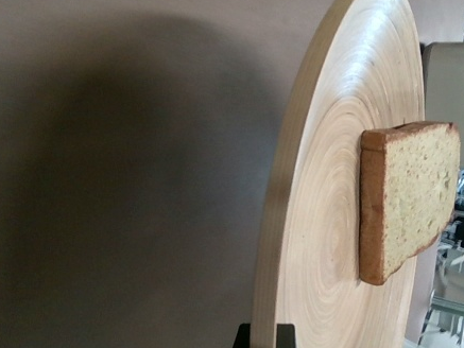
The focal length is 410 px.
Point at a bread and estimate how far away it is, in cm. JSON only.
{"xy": [410, 160], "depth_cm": 30.6}
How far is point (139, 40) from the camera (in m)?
0.215
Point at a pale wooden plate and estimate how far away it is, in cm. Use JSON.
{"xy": [360, 75], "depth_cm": 24.8}
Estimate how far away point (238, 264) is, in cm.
32.8
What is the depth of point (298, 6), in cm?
35.8
